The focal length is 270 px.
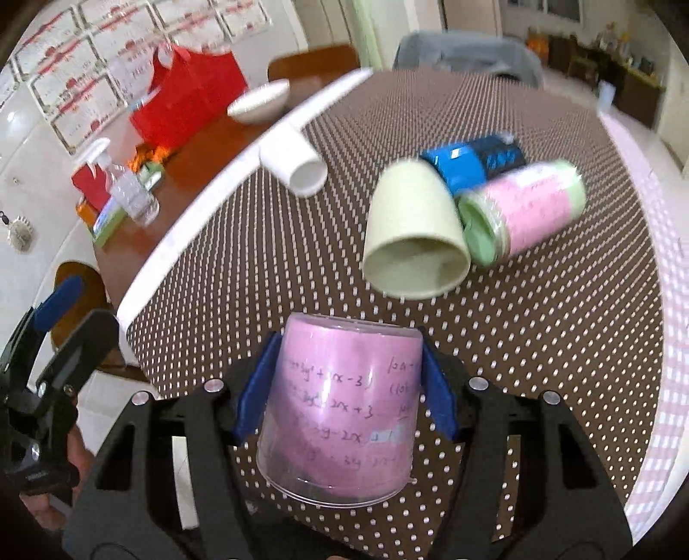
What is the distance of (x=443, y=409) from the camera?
7.0 centimetres

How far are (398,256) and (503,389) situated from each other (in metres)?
0.134

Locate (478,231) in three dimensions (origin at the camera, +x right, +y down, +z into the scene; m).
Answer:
(0.099, -0.027, 0.177)

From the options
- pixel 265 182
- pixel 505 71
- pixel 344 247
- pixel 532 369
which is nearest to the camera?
pixel 532 369

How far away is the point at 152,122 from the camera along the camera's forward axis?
0.557 meters

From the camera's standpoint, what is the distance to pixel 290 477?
7.1cm

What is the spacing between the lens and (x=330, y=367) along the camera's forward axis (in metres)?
0.081

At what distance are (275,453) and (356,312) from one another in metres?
0.147

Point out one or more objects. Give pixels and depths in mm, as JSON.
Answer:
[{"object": "pale yellow cup", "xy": [414, 232], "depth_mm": 152}, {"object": "dotted brown cloth", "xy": [538, 345], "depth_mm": 160}, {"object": "blue can", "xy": [473, 162], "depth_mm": 198}, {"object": "white cup", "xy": [293, 162], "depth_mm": 283}, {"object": "green lid", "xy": [525, 215], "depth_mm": 159}, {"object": "pink cup", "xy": [344, 413], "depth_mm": 74}]

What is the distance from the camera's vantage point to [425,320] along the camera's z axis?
0.201 meters

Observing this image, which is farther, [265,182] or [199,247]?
[265,182]

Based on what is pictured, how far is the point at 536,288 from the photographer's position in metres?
0.185

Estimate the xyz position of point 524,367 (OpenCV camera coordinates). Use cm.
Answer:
(13.4, 7.5, 15.5)

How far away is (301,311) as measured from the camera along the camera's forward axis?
229 millimetres

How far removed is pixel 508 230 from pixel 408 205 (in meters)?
0.076

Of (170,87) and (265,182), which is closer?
(265,182)

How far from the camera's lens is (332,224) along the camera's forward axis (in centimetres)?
28.0

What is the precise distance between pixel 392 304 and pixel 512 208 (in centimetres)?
12.1
